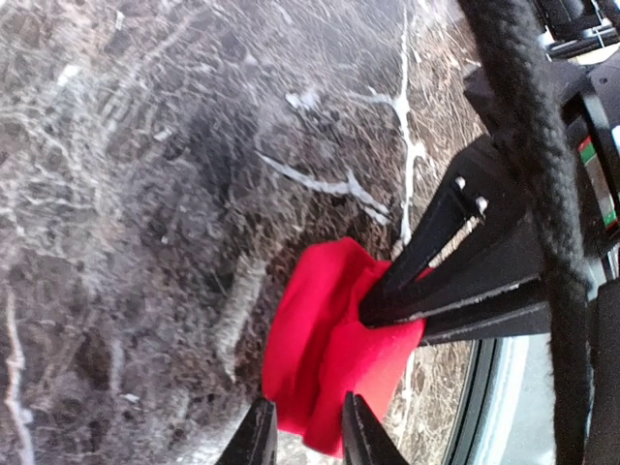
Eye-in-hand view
The distance separating the red fabric sock from the fingertips is 0.024 m.
